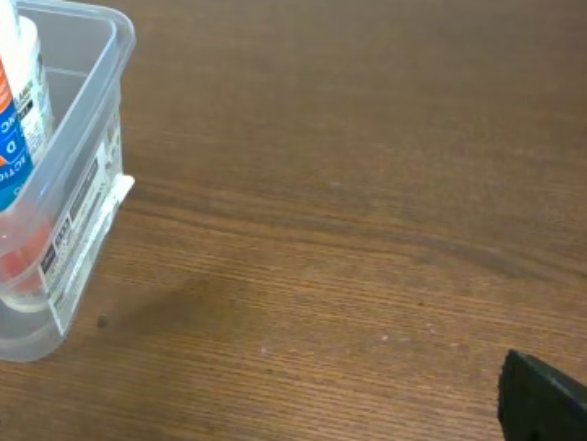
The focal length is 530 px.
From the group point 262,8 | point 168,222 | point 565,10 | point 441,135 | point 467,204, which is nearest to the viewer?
point 168,222

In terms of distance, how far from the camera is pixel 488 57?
41.2cm

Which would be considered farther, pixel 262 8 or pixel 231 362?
pixel 262 8

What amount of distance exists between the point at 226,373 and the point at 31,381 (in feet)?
0.269

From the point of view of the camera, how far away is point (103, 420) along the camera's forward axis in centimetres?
20.4

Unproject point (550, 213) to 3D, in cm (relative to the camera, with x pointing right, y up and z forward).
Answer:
(13.9, 0.4, 31.7)

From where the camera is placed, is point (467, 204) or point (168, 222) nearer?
point (168, 222)

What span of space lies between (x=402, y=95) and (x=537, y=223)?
0.391 ft

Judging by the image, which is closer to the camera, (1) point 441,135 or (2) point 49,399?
(2) point 49,399

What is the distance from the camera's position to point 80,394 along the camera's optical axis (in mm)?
208

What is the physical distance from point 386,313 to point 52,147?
0.551ft

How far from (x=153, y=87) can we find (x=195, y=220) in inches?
4.61

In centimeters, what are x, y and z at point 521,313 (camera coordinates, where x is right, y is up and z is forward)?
(10.5, -4.3, 27.1)

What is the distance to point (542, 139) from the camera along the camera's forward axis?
359 mm

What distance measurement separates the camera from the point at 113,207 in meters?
0.257

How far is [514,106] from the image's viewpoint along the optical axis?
377mm

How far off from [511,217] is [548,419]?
244 millimetres

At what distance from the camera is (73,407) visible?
0.671 feet

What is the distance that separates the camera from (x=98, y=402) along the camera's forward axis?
0.208m

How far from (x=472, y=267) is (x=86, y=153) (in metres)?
0.197

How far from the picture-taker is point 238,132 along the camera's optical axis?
1.057 ft

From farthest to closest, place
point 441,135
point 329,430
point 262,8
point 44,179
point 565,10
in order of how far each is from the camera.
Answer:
1. point 565,10
2. point 262,8
3. point 441,135
4. point 329,430
5. point 44,179

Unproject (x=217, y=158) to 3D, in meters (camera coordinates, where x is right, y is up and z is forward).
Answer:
(-0.045, 0.036, 0.305)
